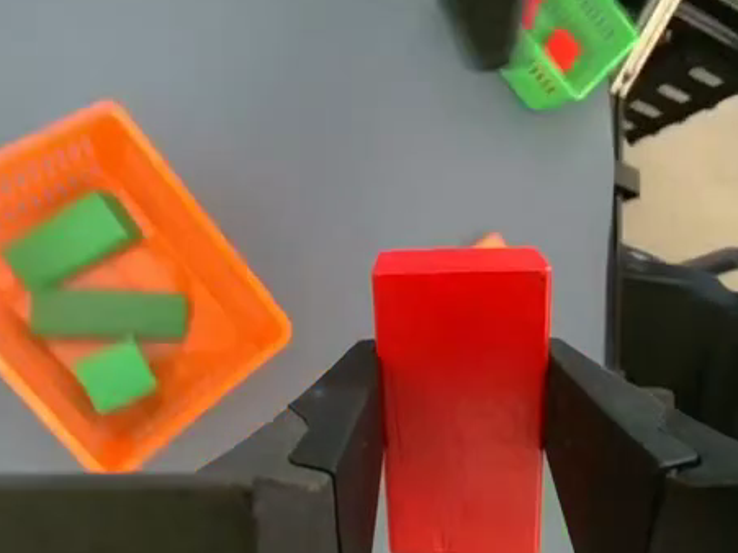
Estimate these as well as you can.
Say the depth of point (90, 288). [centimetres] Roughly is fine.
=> approx. 29 cm
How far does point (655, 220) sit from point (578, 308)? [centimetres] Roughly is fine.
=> approx. 102 cm
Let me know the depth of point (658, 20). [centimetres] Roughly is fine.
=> approx. 47 cm
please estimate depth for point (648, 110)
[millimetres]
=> approx. 679 mm
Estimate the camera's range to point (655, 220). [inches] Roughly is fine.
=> approx. 51 in
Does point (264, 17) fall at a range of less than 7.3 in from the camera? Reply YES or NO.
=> NO
